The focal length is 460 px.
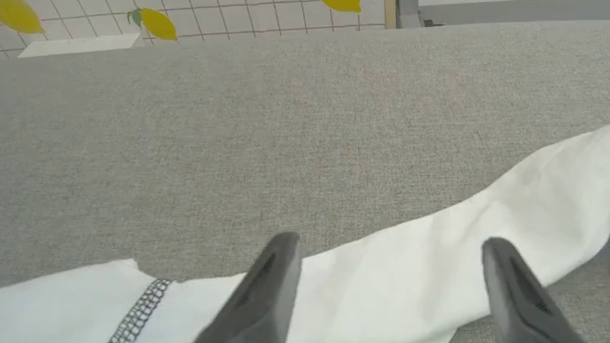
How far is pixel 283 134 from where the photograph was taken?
25.6cm

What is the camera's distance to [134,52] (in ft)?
1.193

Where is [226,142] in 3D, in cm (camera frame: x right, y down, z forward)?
(-4.1, -1.5, 25.8)

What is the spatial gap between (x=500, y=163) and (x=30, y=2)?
929 millimetres

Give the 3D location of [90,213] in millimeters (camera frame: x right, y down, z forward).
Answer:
(-100, 20, 230)

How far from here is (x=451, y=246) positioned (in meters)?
0.177

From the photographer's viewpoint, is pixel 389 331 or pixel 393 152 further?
pixel 393 152

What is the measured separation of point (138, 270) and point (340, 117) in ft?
0.432

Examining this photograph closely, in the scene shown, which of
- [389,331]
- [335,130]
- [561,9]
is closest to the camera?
[389,331]

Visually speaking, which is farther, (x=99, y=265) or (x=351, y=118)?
(x=351, y=118)

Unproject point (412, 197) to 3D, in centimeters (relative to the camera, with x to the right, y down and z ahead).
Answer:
(5.0, 1.2, 20.6)

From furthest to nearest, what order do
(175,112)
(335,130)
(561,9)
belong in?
1. (561,9)
2. (175,112)
3. (335,130)

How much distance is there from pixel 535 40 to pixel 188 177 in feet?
0.825

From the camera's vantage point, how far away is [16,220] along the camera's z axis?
0.235m

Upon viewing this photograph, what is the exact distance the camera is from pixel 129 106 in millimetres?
301

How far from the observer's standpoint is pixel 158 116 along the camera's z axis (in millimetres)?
288

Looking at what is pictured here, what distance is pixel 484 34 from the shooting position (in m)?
0.324

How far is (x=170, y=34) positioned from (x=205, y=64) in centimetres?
61.7

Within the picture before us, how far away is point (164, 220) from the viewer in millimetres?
219

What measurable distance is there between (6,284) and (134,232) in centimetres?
5.4

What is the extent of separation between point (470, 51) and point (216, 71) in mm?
173

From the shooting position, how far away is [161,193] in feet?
0.766

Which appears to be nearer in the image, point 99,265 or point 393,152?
point 99,265
